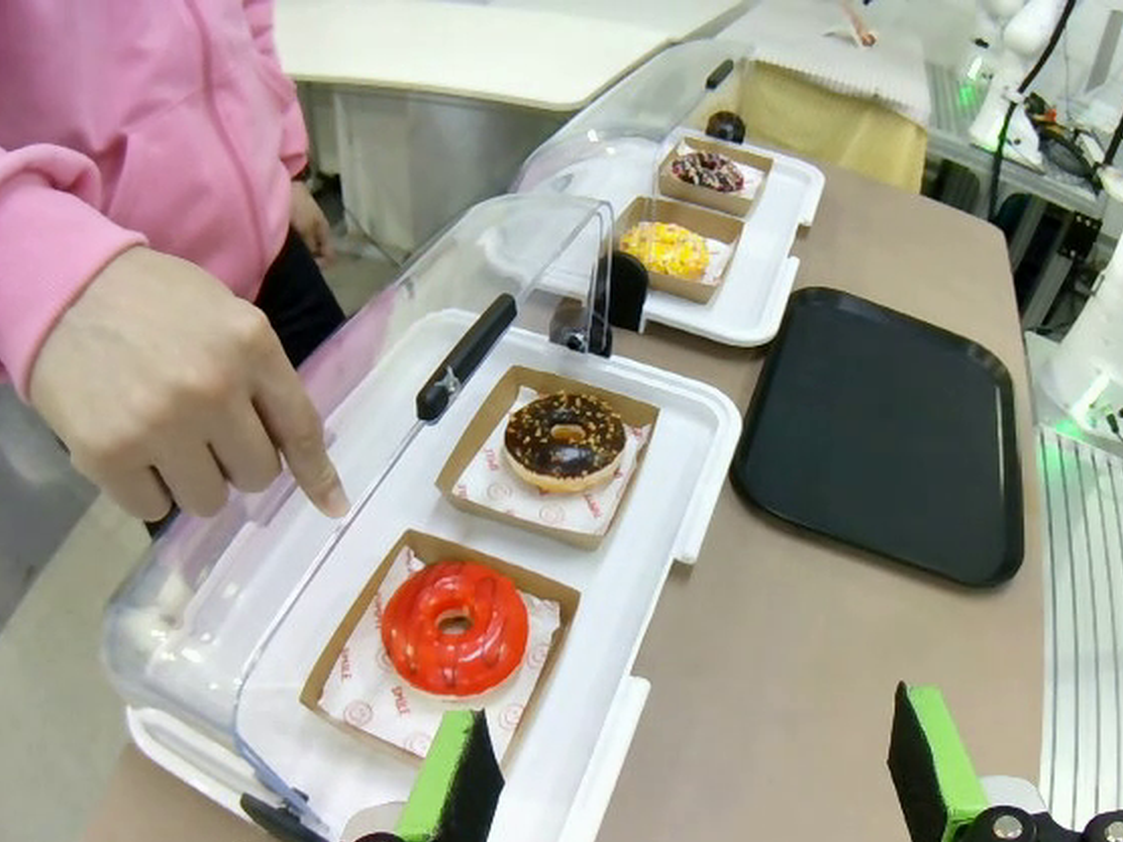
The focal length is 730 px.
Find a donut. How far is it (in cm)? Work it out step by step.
Position in the image: (455, 624)
Edges: (382, 629), (526, 629)
Size in the image = 526 − 382 = 144 px
True size ≈ 8.9 cm
Depth = focal length × true size / size in the image = 730 × 8.9 / 144 = 45.1 cm
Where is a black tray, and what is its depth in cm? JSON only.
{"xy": [881, 433], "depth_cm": 65.3}
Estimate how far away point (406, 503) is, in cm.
53.3
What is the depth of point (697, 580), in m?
0.526
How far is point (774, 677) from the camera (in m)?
0.483
